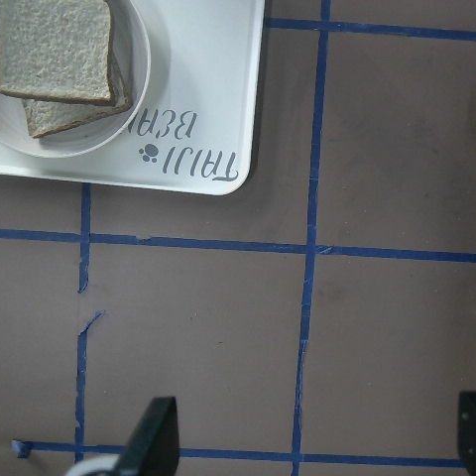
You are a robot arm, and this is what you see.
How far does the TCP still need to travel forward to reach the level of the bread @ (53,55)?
0.305 m.
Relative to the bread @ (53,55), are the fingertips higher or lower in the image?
Lower.
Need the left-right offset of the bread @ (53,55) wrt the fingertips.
0.232 m left.
